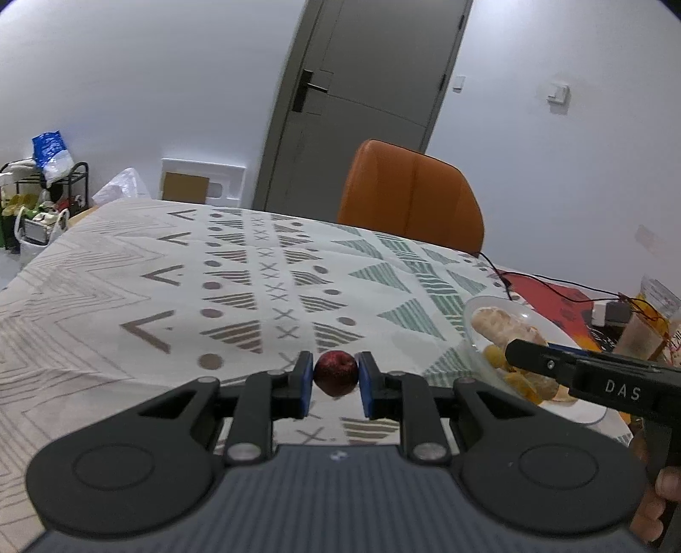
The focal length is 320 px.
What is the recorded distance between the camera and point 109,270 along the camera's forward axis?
260 mm

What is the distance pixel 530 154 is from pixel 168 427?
53.51 inches

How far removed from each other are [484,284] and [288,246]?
0.333m

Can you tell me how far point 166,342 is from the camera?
0.213 metres

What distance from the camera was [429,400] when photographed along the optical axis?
0.272ft

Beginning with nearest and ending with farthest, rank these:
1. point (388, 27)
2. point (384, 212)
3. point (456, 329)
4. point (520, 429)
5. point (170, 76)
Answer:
point (520, 429) < point (456, 329) < point (384, 212) < point (170, 76) < point (388, 27)

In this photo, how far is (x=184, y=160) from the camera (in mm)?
1421

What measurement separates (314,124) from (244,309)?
1525 mm

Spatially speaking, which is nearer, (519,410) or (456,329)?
(519,410)

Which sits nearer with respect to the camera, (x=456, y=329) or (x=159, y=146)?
(x=456, y=329)

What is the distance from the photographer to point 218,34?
1128mm

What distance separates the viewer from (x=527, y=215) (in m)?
1.042

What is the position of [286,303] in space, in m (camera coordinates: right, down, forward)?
(-0.048, 0.018, 0.293)

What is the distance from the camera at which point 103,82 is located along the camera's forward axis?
105.8 cm

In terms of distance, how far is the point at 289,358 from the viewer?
24.7 centimetres

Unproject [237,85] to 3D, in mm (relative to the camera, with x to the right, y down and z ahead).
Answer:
(-508, -1003, 1315)

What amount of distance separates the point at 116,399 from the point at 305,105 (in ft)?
5.390

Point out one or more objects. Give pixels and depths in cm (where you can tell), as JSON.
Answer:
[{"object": "plate", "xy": [469, 310]}, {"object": "small dark red fruit", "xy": [335, 372], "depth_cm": 13.0}, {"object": "patterned tablecloth", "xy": [238, 272], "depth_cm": 32.8}, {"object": "rack", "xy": [83, 169], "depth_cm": 124.1}]
